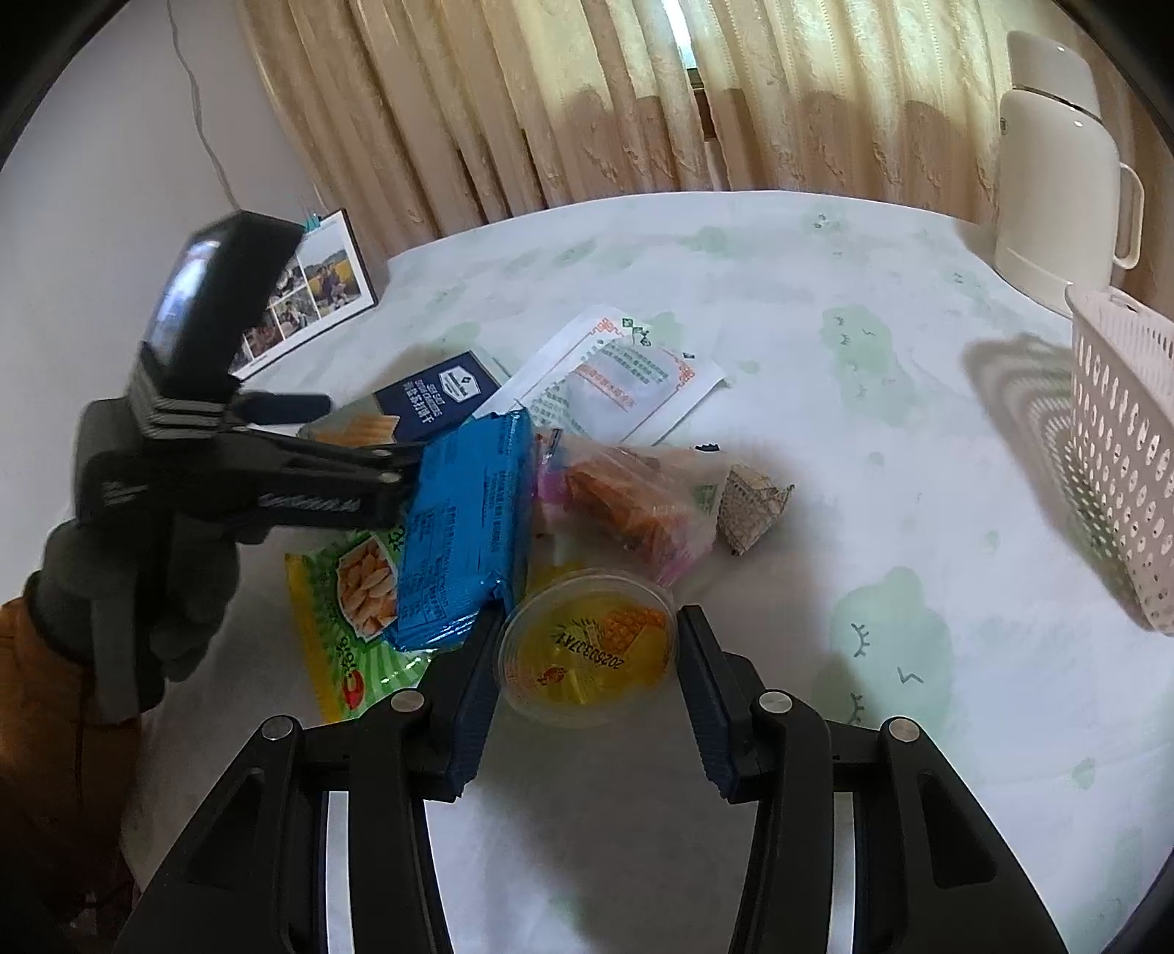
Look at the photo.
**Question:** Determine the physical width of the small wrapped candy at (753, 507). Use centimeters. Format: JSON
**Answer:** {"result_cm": 2.0}

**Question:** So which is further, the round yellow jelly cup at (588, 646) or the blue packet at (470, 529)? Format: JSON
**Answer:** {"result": "blue packet"}

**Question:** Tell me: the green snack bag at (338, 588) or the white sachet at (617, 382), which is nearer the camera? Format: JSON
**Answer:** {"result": "green snack bag"}

